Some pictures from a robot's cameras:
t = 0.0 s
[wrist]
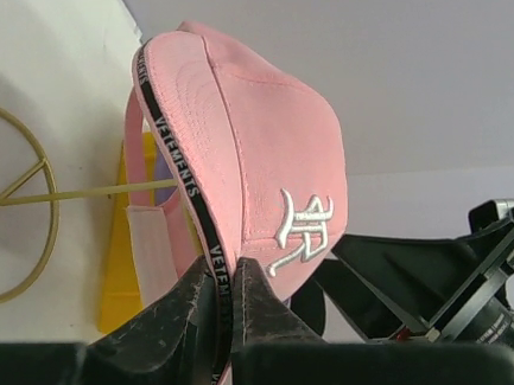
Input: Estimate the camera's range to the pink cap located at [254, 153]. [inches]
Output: About 7.2 in
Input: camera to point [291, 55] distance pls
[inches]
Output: About 25.7 in
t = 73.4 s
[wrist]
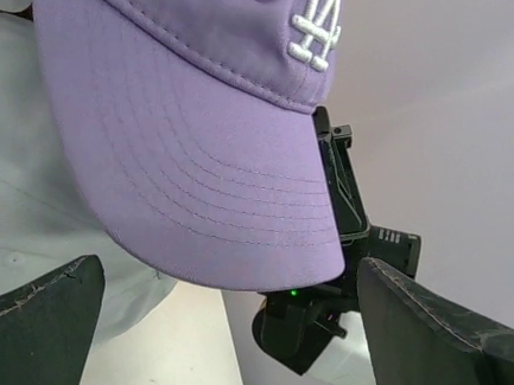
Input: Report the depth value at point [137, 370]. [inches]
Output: About 22.0 in
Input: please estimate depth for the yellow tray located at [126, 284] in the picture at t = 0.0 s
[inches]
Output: About 17.6 in
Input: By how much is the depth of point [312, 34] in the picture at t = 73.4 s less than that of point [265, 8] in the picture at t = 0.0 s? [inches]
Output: 15.9 in
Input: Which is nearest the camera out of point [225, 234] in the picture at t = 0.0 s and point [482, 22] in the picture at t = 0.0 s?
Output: Point [225, 234] in the picture at t = 0.0 s
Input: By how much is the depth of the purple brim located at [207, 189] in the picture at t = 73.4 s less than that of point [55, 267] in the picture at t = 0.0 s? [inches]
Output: 9.5 in
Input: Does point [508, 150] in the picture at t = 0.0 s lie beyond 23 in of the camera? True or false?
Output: True
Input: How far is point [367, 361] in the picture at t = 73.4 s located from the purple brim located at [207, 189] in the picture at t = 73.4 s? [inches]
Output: About 11.8 in
